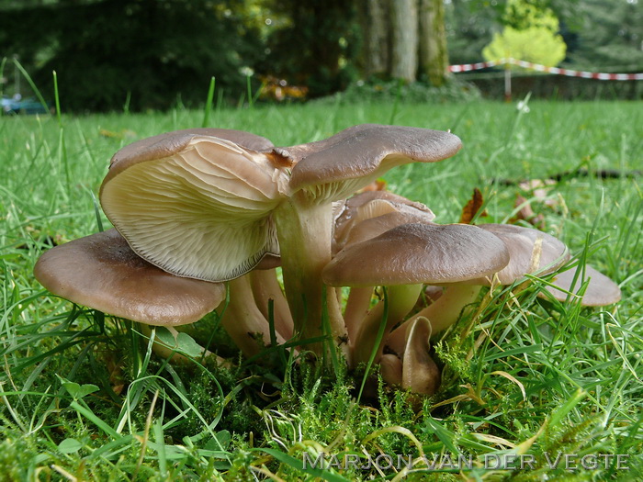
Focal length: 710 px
What does the mushroom stem seen at (308, 268) measure across?
=> about 20 mm
Bigger object, the small mushroom seen at (416, 267) or the mushroom cluster seen at (305, 234)? answer pls
=> the mushroom cluster
Need the farther of the small mushroom seen at (416, 267) and the mushroom stem seen at (308, 268) from the camera.
=> the mushroom stem
